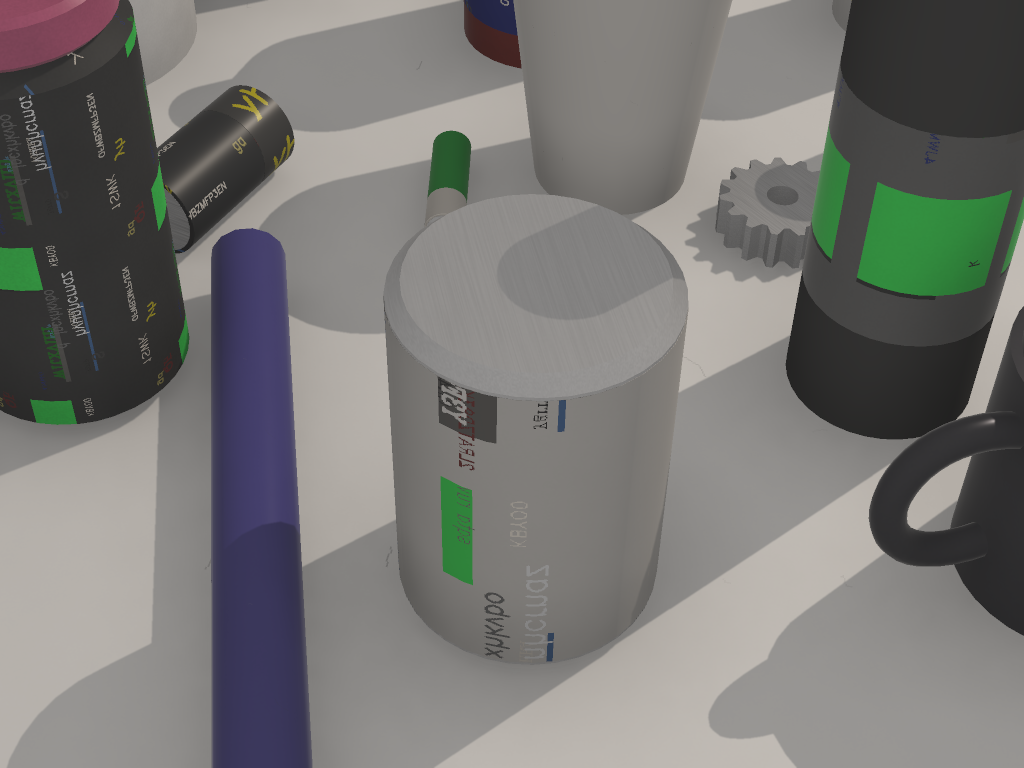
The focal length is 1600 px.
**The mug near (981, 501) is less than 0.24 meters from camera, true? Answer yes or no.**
no

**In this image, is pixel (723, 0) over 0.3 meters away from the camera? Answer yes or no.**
yes

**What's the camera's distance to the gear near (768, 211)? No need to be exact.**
Around 0.56 meters.

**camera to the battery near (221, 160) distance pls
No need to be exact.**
About 0.55 meters.

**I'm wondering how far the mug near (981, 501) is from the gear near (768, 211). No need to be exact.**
Straight line: 0.15 meters.

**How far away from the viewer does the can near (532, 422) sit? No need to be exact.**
About 0.37 meters.

